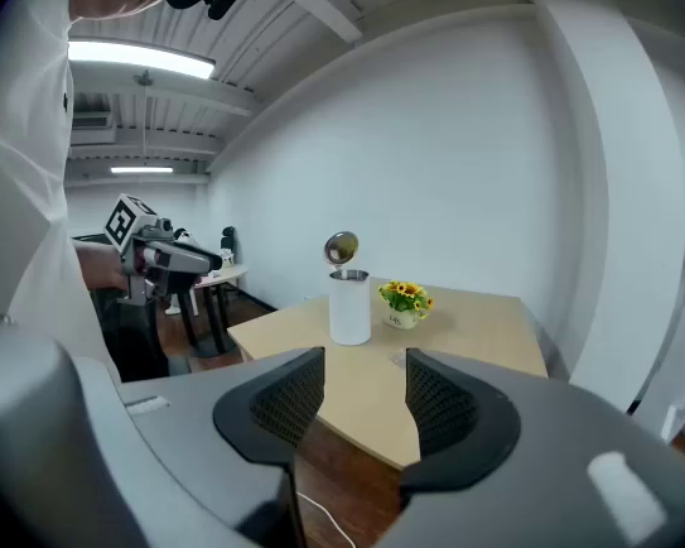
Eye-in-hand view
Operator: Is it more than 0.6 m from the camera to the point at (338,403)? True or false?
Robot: false
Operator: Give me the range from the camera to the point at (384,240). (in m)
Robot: 1.317 m
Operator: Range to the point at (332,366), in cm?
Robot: 51.6 cm
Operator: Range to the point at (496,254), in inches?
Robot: 33.5 in
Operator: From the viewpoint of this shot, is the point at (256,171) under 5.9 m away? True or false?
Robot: true
